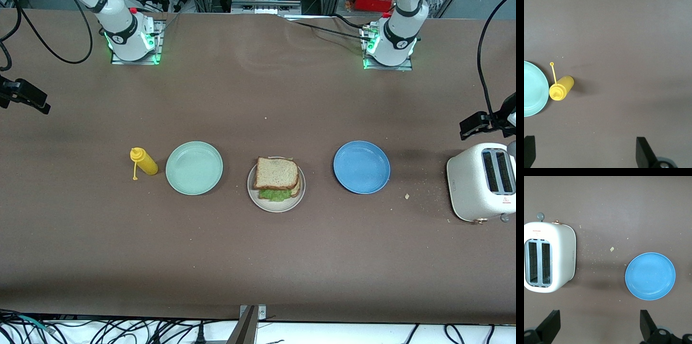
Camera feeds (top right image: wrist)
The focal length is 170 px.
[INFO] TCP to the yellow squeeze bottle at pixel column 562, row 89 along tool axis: 29.7 cm.
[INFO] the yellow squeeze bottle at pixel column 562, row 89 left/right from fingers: 8.5 cm left.
